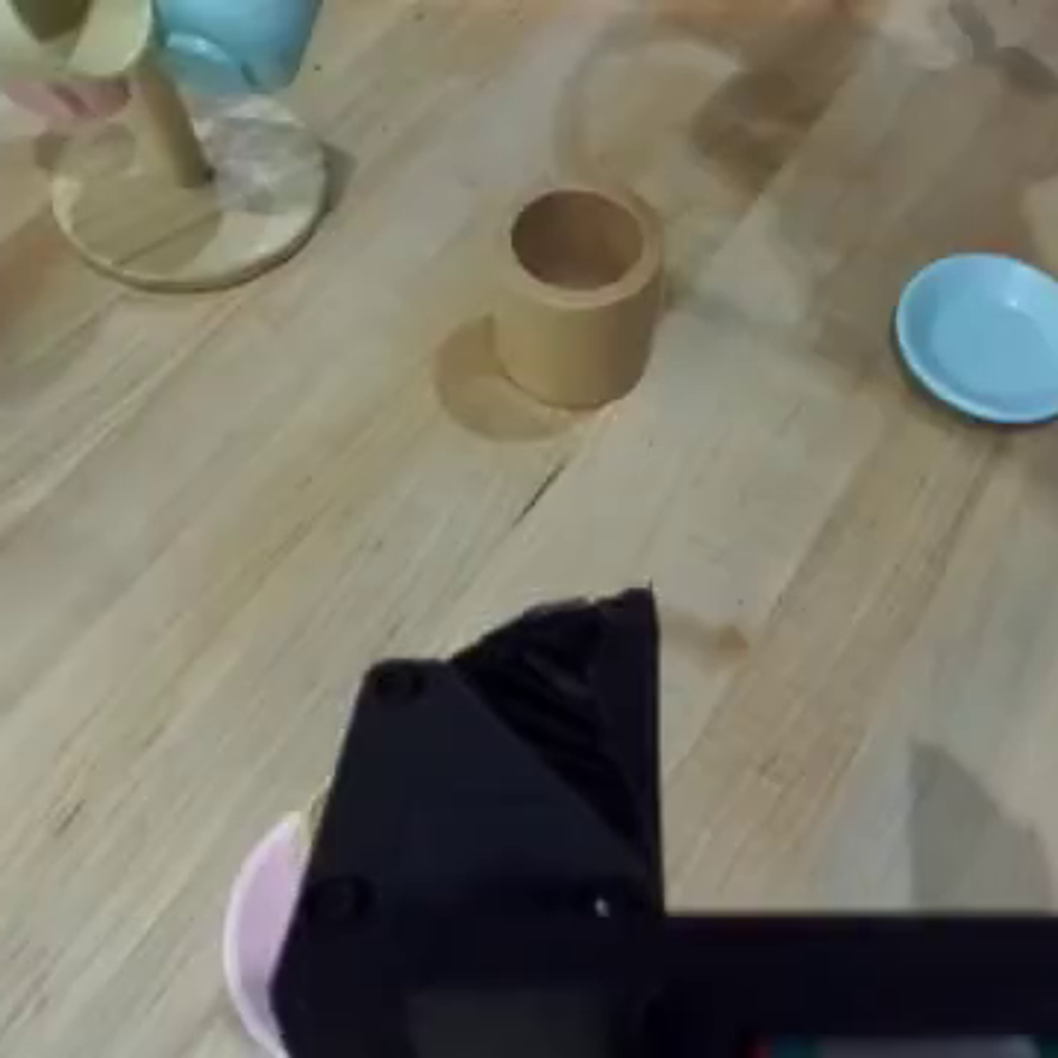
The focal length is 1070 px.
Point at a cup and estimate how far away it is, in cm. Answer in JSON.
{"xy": [236, 42], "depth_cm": 32.8}
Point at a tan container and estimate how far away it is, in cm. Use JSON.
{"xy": [583, 263], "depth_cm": 38.8}
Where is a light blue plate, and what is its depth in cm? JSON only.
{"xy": [994, 333], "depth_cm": 42.1}
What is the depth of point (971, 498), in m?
0.39
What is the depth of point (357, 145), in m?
0.44
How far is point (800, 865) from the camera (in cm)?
32.5
